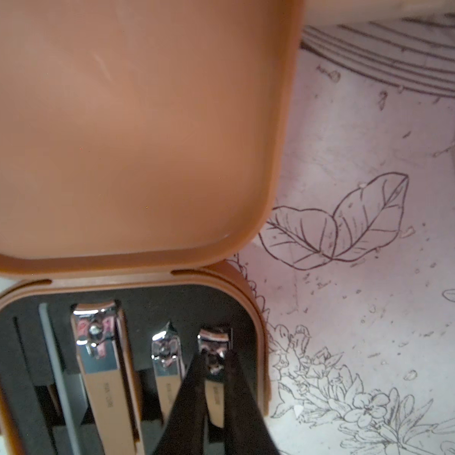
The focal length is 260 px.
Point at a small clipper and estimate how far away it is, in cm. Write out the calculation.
Location: (99, 321)
Endpoints: (84, 384), (134, 374)
Size in pixels = √((134 - 84)² + (384 - 374)²) = 51 px
Actual size ≈ 2.0 cm
Distance from the camera = focal length · actual size / size in pixels = 260 · 2.0 / 51 = 10.2 cm
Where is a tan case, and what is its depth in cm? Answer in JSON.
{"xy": [71, 136], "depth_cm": 7.1}
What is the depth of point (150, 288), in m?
0.092
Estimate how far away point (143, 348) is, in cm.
9.9
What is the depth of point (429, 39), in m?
0.092
